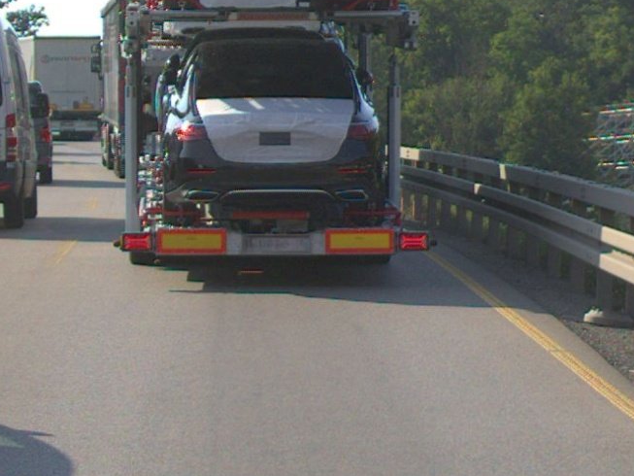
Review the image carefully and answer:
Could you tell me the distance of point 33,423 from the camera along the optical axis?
16177 millimetres

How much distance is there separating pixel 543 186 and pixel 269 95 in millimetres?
7759

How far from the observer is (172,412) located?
16.8 metres

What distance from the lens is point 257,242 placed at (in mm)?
26929

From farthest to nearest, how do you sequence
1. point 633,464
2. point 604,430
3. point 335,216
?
point 335,216 → point 604,430 → point 633,464

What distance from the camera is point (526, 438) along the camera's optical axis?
15533 millimetres

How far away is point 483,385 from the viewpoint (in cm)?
1856

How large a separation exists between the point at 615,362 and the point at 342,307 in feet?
17.0

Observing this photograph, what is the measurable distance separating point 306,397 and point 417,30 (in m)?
13.3

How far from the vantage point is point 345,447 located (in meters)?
15.2

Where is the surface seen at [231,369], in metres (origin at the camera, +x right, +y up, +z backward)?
(-0.50, -0.76, -19.49)

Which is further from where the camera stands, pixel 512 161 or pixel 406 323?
pixel 512 161

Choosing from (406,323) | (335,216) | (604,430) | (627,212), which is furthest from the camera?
(335,216)

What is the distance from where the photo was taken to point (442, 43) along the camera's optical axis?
28362 mm

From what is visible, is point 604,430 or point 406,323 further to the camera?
point 406,323

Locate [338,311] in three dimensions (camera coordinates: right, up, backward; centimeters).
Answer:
(15, -54, -2439)

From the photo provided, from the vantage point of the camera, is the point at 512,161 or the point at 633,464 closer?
the point at 633,464

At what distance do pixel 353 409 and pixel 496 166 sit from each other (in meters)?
23.5

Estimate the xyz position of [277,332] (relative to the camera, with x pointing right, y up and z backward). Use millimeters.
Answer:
(-265, -634, -22355)

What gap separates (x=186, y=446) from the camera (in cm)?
1514

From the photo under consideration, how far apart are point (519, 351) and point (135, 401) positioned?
3944 mm

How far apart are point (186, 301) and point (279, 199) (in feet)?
6.39

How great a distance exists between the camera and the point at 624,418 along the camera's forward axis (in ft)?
54.4
